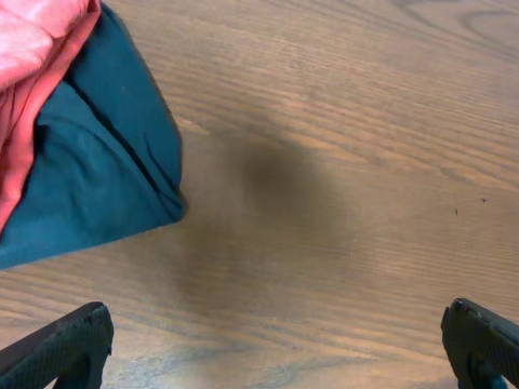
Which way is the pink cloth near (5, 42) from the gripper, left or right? Left
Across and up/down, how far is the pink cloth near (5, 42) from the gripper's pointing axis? 18.2 cm to the left / 6.2 cm up
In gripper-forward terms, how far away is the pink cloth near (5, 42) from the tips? 18.2 cm
